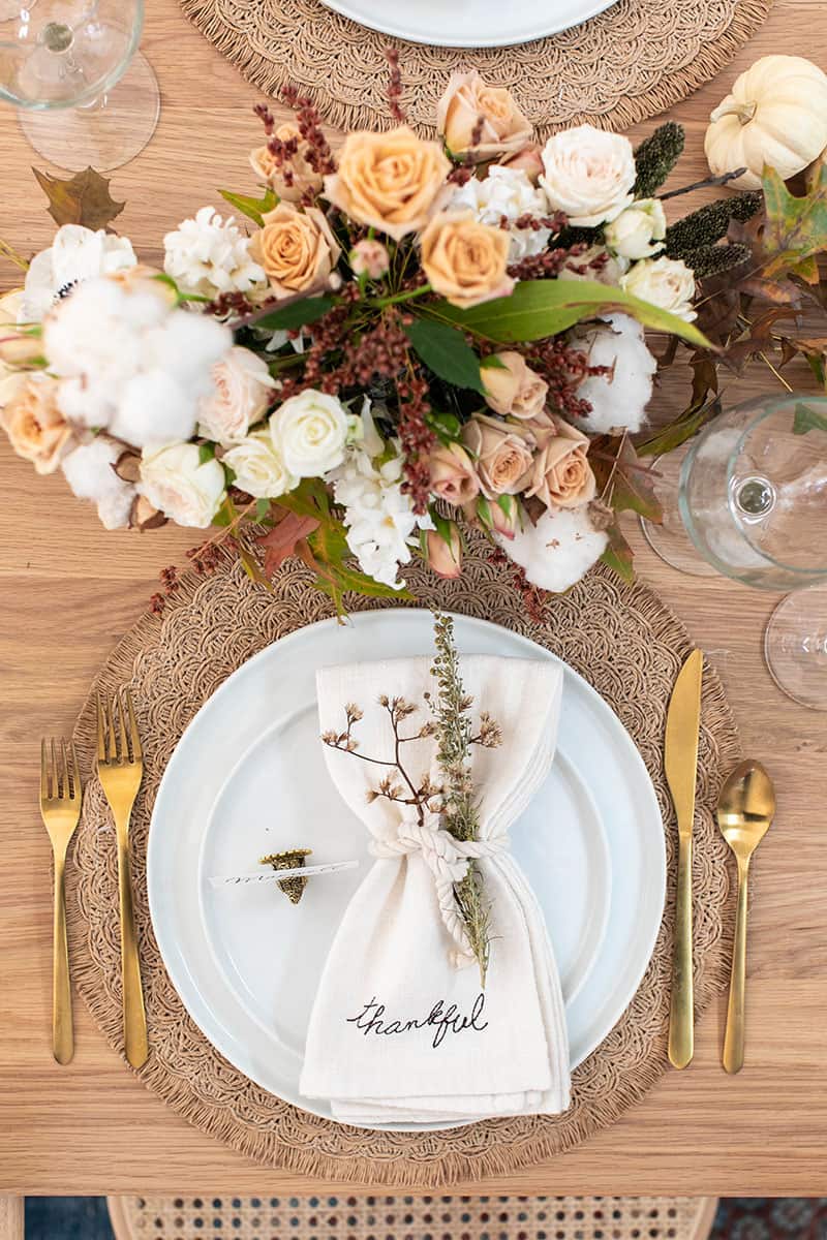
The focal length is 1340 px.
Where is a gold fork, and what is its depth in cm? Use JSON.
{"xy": [120, 805], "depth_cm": 73.3}
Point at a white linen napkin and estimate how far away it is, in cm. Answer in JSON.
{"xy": [408, 934], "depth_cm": 70.4}
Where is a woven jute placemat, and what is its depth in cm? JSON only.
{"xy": [197, 670], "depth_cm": 74.1}
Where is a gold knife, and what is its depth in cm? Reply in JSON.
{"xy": [683, 810], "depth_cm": 74.5}
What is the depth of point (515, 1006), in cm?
71.1
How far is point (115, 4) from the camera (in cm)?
69.3
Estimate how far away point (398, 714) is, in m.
0.71
